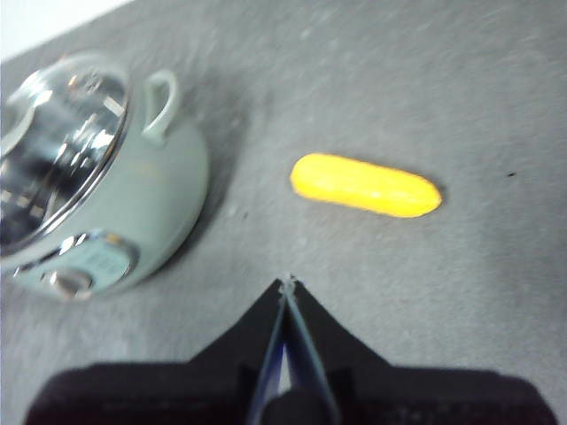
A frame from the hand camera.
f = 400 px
* **closer_to_gripper the corn vs the pot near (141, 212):** the corn
